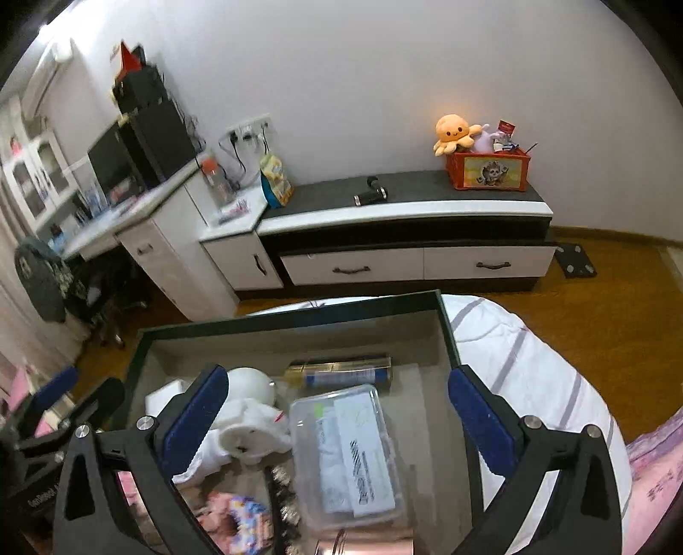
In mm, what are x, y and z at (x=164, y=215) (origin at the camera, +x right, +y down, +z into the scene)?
(-686, -309, 857)

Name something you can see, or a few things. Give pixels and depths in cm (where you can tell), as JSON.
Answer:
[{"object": "clear plastic case", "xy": [346, 448]}, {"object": "bedspread", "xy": [521, 367], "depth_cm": 16.3}, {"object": "copper tube", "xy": [367, 544]}]

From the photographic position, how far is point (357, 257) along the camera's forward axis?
1037 millimetres

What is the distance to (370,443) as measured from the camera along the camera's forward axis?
13.3cm

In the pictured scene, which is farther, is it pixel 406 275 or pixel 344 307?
pixel 406 275

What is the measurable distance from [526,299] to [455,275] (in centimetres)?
37.3

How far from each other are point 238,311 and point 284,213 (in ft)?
1.937

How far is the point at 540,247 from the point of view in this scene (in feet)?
2.635

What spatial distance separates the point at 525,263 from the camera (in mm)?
881

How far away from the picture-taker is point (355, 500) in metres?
0.112

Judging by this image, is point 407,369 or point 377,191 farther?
point 377,191

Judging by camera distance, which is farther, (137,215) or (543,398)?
(137,215)

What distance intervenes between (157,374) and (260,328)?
0.142 metres

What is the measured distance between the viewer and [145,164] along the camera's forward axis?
0.807m

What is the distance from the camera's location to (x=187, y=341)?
0.219m

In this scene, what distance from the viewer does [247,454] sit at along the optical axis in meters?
0.149

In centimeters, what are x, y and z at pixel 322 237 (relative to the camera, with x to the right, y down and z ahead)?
(-5.3, -21.6, 100.5)

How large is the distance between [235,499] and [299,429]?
2.87 inches
